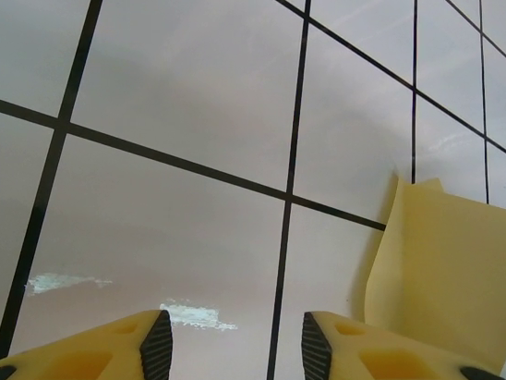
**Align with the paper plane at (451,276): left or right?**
right

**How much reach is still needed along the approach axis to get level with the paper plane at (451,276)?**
9.0 cm

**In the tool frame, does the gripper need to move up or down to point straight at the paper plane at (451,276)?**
down

